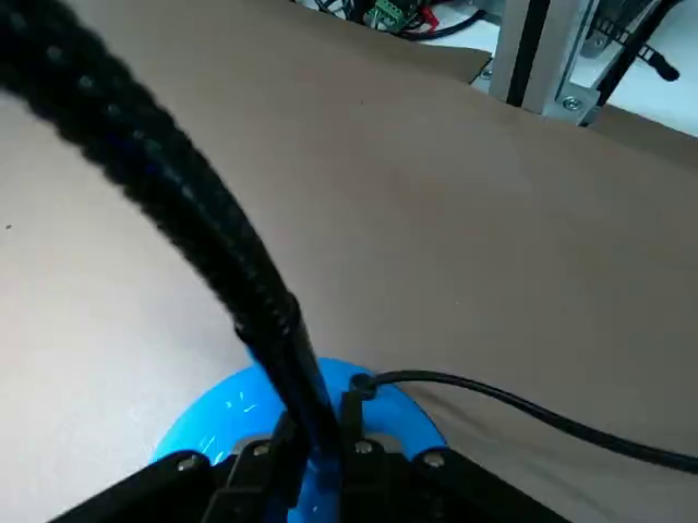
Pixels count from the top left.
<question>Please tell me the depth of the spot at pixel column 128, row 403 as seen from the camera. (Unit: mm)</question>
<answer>Approximately 206 mm</answer>
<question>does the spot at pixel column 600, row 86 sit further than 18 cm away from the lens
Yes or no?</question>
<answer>Yes</answer>
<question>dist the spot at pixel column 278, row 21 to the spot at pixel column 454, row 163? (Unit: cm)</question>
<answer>Approximately 22.3 cm</answer>
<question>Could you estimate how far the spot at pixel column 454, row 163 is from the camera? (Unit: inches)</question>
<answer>Approximately 10.2 in</answer>
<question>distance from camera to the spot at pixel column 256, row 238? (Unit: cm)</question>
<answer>Approximately 6.2 cm</answer>
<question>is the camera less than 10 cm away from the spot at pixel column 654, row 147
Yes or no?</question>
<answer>No</answer>
